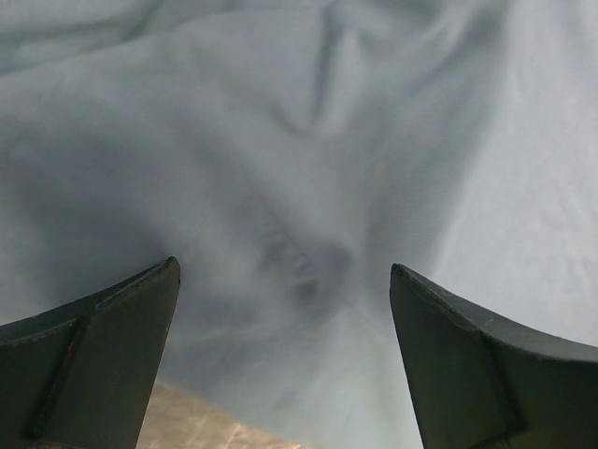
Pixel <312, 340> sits 8.4in from the camera.
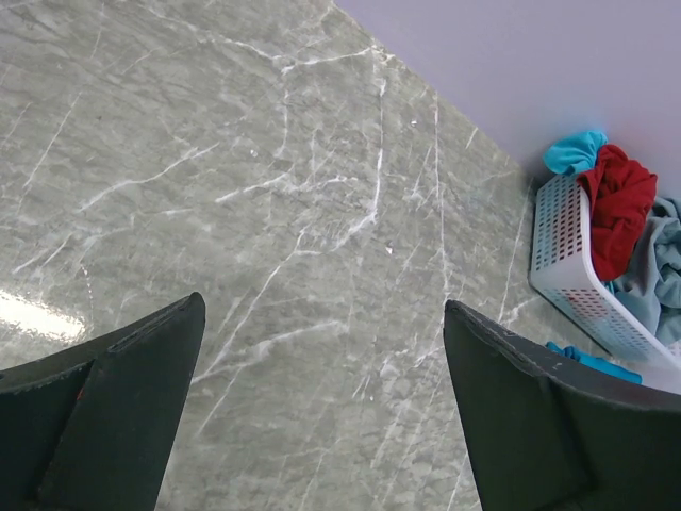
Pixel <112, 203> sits 12.0in from the camera.
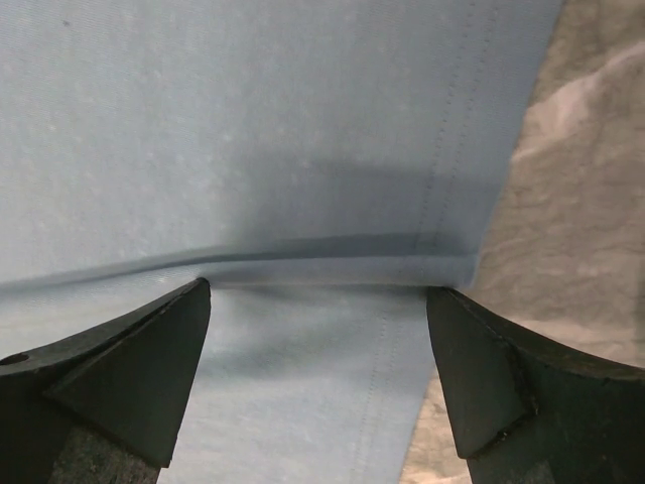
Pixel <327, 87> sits 4.9in from the camera.
